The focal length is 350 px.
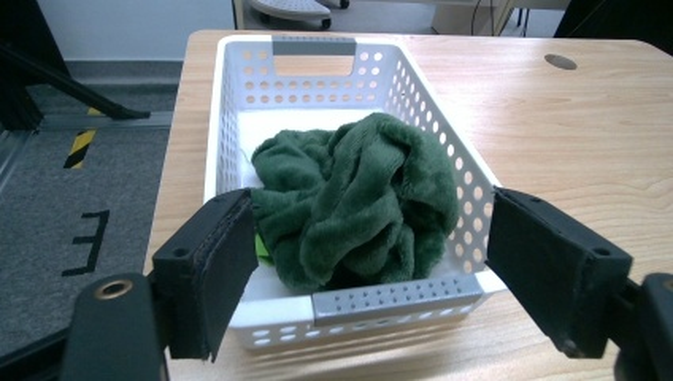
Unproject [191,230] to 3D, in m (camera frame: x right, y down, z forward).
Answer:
(-0.032, 0.009, 0.075)

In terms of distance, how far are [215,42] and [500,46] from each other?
1.423 ft

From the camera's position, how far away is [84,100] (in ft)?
3.702

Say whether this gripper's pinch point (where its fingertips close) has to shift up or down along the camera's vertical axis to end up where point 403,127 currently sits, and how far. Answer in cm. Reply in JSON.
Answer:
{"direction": "up", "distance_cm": 4.2}

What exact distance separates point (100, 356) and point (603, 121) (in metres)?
0.534

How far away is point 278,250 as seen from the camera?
0.695ft

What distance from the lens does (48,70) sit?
1052 millimetres

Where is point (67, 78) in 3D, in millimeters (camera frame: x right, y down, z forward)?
(-860, -358, 1090)

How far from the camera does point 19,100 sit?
1.074 m

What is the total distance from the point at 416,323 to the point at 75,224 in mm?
1036

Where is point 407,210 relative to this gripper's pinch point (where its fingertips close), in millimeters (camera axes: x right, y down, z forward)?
(36, 5, 109)

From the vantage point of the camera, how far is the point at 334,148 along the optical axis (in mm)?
254

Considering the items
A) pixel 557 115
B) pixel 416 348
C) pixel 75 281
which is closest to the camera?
pixel 416 348

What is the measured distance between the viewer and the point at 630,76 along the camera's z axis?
52.3 cm

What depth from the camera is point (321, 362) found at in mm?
203

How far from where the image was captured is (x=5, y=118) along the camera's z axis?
3.552 ft

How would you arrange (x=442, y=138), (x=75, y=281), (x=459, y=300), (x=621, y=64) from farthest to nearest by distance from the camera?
(x=75, y=281), (x=621, y=64), (x=442, y=138), (x=459, y=300)

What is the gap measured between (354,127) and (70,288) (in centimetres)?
92.0

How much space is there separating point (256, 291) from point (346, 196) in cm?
9.7

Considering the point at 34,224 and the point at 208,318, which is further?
the point at 34,224

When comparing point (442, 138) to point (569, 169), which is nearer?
point (442, 138)

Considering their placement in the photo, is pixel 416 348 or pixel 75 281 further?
pixel 75 281

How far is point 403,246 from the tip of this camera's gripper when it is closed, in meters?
0.097

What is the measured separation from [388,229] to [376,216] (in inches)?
0.59

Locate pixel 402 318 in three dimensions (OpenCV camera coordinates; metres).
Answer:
(0.040, 0.078, 0.210)

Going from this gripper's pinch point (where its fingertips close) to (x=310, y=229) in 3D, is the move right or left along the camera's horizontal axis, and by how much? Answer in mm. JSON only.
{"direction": "left", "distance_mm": 24}

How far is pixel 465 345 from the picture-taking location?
218mm
